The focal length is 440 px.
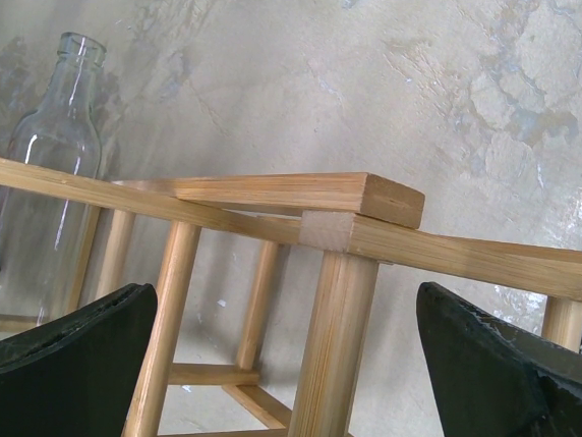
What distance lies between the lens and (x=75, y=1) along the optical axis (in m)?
0.398

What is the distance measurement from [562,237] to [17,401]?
0.325 metres

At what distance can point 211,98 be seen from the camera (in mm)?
362

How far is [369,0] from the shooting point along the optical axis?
345 mm

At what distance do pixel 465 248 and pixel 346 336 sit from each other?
45 mm

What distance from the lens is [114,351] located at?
0.118 meters

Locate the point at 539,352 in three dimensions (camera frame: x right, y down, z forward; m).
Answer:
(0.049, 0.026, 0.084)

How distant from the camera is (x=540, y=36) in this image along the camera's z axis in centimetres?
31.5

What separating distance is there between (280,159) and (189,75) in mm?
108

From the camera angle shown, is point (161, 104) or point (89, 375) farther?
point (161, 104)

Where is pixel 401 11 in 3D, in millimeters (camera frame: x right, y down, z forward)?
(87, -162, 338)

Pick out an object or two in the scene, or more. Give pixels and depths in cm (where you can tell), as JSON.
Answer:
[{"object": "clear bottle", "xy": [42, 205]}, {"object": "rack post", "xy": [332, 358], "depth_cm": 10.1}]

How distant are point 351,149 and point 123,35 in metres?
0.226

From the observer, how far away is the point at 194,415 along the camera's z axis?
0.335 meters

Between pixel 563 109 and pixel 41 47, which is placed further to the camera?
pixel 41 47

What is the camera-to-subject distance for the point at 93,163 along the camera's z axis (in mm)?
313

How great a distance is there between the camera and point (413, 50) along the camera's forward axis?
0.333 meters

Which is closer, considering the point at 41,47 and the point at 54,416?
the point at 54,416
